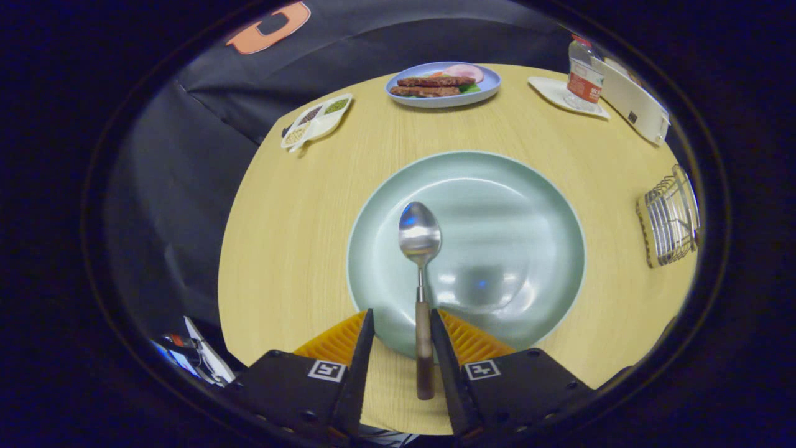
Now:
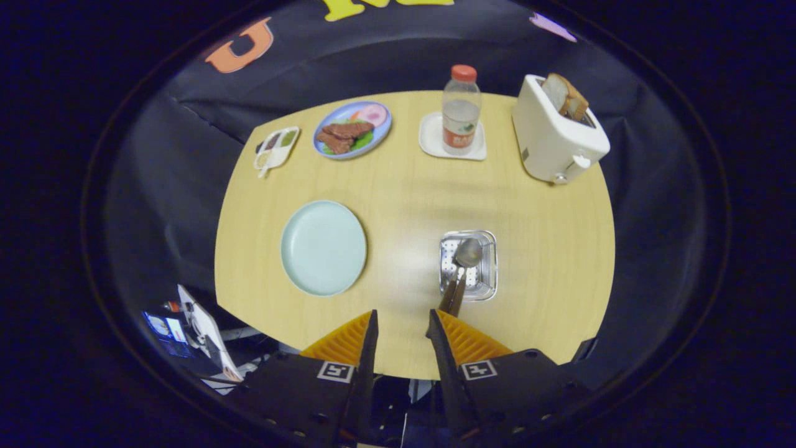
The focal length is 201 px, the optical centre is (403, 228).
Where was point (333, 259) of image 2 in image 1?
[503, 268]
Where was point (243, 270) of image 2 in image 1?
[260, 311]
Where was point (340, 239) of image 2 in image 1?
[510, 221]
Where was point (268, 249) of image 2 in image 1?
[312, 268]
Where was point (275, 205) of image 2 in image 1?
[322, 187]
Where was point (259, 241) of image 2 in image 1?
[290, 254]
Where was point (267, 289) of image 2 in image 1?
hidden
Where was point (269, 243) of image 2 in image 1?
[313, 257]
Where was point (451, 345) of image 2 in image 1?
on the gripper
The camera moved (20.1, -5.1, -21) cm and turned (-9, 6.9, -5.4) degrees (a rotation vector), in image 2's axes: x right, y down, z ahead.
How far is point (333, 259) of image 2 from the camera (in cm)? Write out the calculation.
In image 1: (503, 268)
Lens distortion: too large to triangulate
Estimated depth: about 37.5 cm
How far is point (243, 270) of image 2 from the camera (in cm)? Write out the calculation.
In image 1: (260, 311)
Lens distortion: too large to triangulate
Estimated depth: about 42.6 cm
